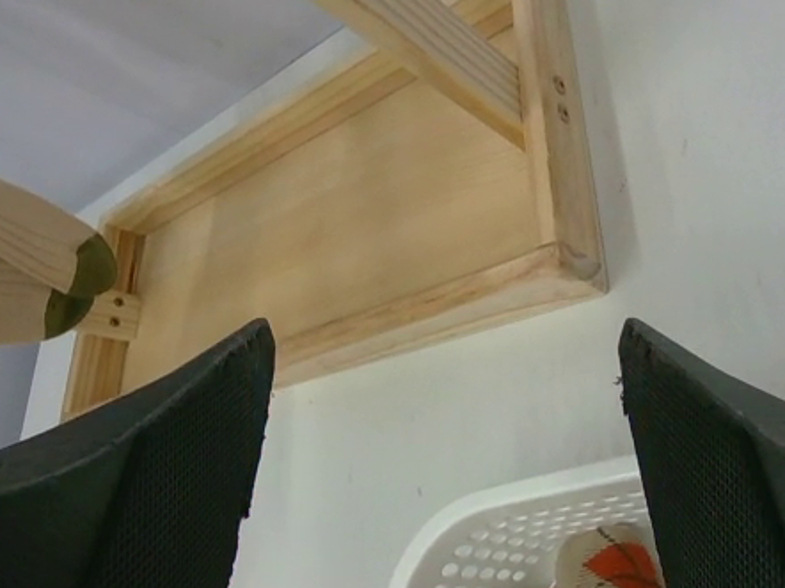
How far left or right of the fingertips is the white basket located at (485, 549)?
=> Right 0.02m
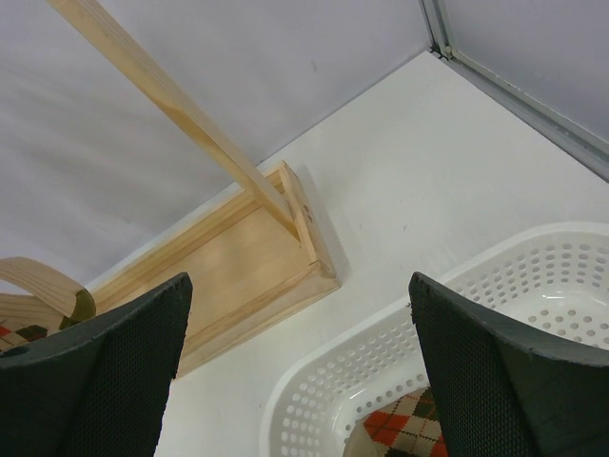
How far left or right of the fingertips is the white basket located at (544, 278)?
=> Right 0.22m
